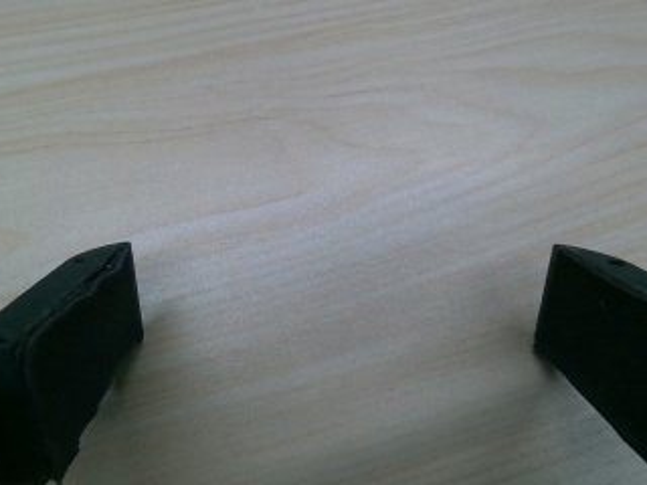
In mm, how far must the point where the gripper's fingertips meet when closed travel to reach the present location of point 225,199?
35

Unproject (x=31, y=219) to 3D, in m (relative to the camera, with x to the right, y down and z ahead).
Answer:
(-0.077, -0.006, 0.111)

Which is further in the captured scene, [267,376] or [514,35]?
[514,35]

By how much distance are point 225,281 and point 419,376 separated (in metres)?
0.05

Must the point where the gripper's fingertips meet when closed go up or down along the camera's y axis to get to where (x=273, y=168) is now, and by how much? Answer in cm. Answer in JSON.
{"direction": "up", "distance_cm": 2.8}

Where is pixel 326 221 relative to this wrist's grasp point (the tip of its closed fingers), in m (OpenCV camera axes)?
(-0.002, -0.013, 0.001)

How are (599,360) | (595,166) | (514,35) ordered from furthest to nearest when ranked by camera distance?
(514,35) → (595,166) → (599,360)

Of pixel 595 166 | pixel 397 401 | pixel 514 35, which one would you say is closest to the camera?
pixel 397 401

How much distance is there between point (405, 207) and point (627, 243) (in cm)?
5.8

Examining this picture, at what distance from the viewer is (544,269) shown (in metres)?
0.11

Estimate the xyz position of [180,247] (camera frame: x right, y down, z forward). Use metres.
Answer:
(-0.036, 0.001, 0.110)

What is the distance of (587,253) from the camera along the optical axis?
0.263ft

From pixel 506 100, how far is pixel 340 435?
0.11 metres

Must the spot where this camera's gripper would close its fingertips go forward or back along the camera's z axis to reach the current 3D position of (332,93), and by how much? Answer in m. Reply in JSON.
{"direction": "forward", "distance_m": 0.022}

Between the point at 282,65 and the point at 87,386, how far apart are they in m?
0.11

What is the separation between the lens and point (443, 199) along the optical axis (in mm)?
120

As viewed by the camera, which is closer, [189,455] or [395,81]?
[189,455]

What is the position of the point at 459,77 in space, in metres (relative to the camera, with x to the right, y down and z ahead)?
(0.043, -0.052, 0.141)

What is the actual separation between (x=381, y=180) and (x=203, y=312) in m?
0.06

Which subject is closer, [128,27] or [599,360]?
[599,360]

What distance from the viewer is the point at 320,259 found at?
0.11 metres

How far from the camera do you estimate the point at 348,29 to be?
150 millimetres

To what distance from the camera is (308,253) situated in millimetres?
111

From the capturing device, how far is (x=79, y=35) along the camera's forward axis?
143 millimetres

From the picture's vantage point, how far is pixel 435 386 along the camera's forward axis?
0.10 meters

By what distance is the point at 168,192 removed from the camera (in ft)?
0.38
